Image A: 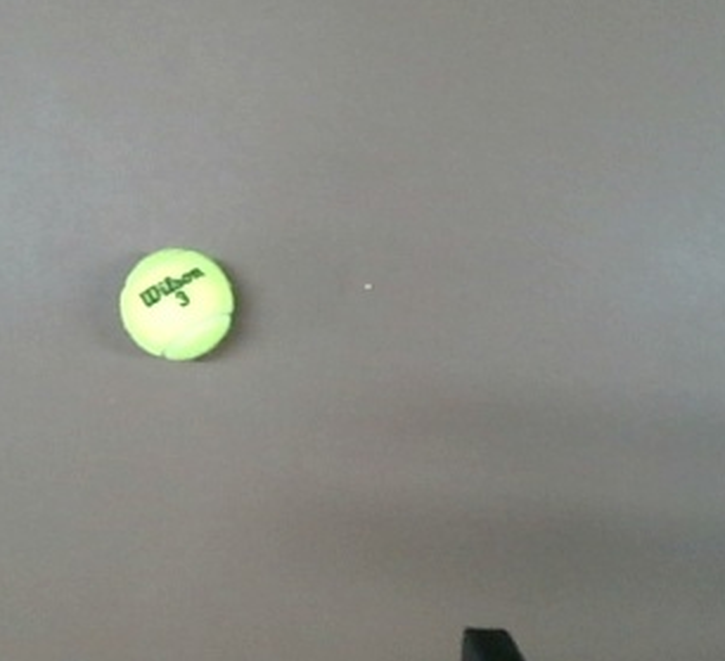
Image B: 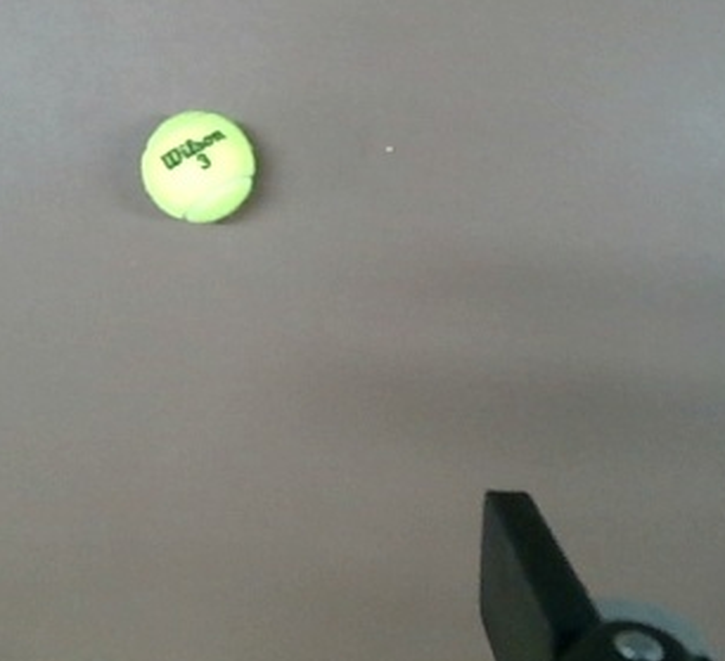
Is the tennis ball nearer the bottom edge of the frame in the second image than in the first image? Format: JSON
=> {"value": "no"}
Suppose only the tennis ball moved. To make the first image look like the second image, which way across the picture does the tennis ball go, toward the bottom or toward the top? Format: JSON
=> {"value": "toward the top"}
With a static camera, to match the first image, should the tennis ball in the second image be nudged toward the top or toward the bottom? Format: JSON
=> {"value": "toward the bottom"}
